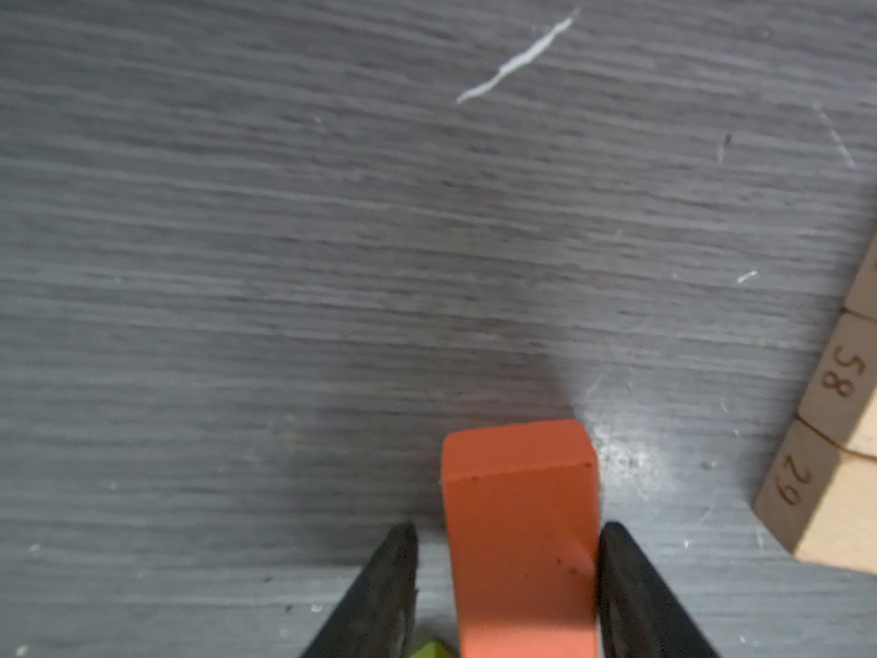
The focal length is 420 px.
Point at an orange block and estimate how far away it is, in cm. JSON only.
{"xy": [519, 474], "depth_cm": 7.5}
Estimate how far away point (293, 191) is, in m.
0.076
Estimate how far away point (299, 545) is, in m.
0.094
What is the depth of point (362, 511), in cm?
9.3
